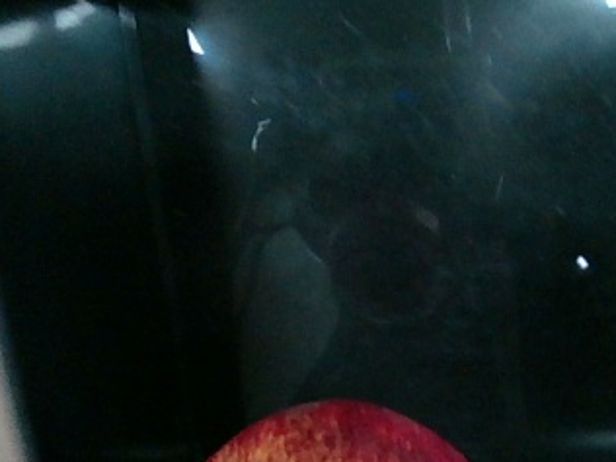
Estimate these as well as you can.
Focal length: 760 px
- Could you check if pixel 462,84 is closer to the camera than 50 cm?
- yep
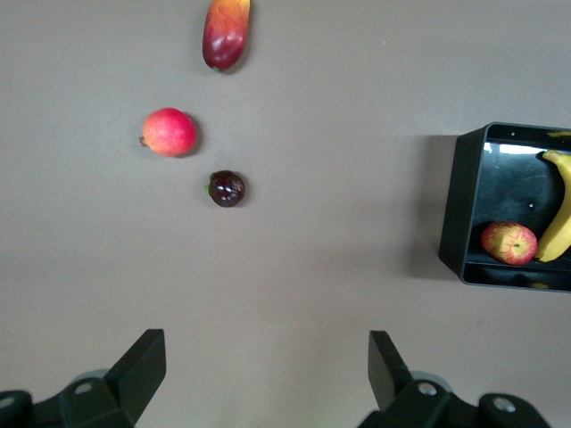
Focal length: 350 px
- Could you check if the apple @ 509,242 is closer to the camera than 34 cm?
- nope
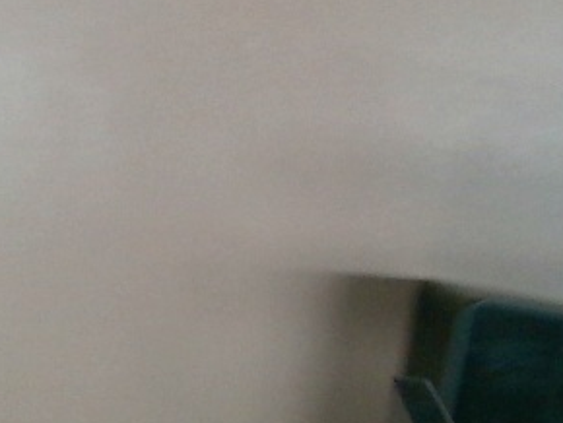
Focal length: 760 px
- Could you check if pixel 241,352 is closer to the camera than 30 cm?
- nope
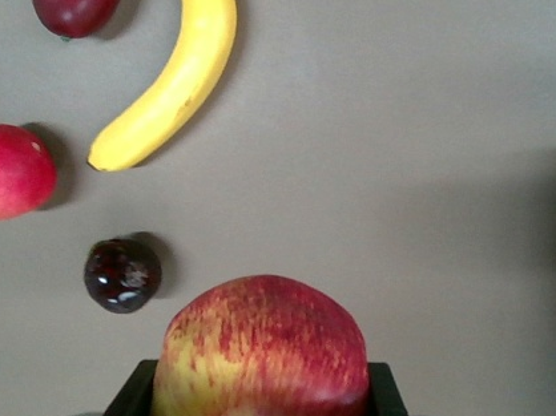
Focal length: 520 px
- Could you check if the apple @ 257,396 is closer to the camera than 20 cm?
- yep
